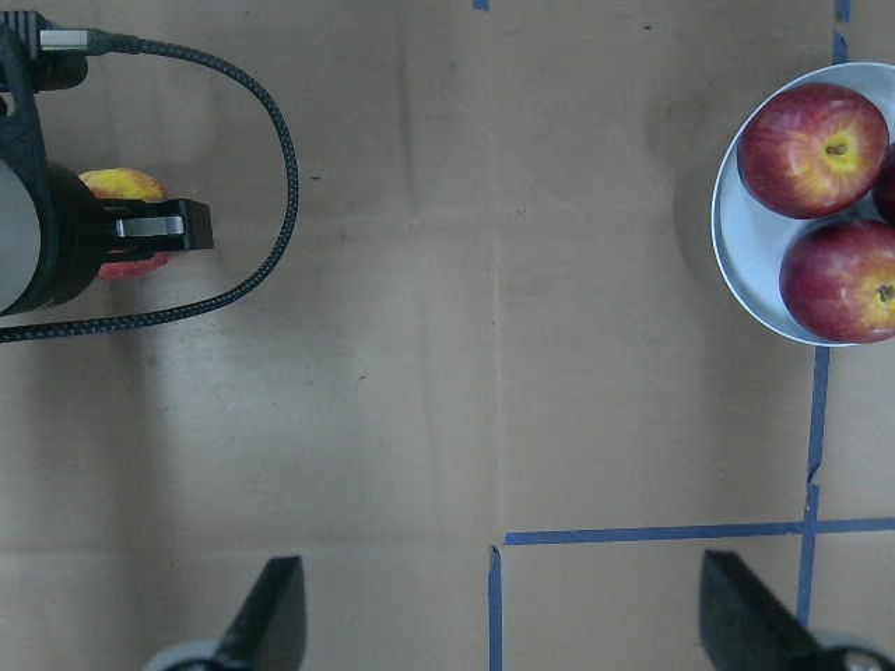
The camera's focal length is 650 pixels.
### Taking x to grow rightward, would the offset dx = x_object - x_centre for the apple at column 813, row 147 be negative or positive?
positive

### To tow the plate at column 753, row 236 toward the nearer side edge of the picture, do you pull it left?
no

### Suppose the apple is slid to the left in the camera's view while the gripper stays still. Relative to the gripper, is the apple moving toward it or away from it?
toward it

### Viewed in portrait after a clockwise quarter-turn, does the plate at column 753, row 236 lie toward the top or bottom?
bottom

